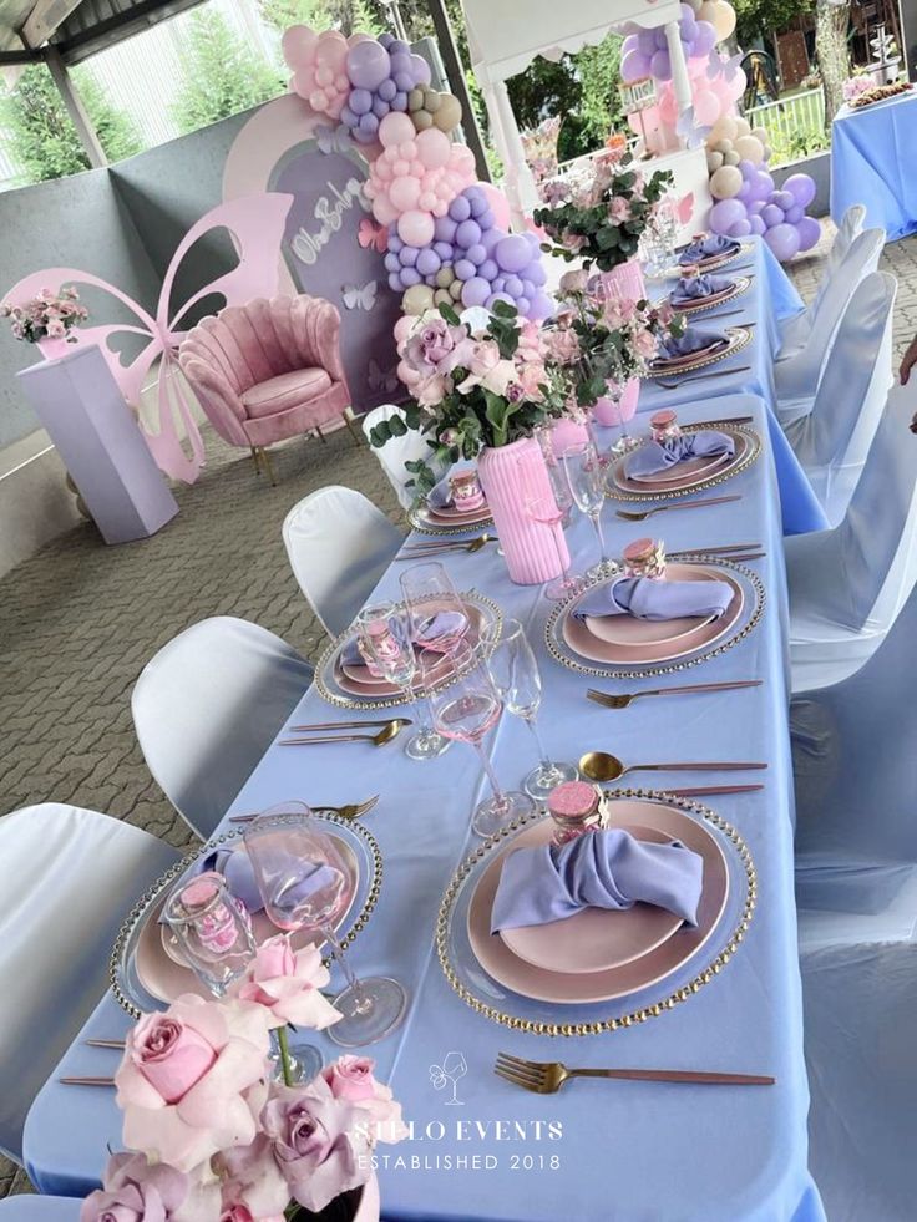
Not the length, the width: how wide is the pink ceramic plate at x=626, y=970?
25.7 cm
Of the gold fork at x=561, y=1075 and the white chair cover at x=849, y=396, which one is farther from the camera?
the white chair cover
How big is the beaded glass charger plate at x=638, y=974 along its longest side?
31.0 cm
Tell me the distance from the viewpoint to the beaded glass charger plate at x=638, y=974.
115.2 cm
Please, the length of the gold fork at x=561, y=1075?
25.5 cm
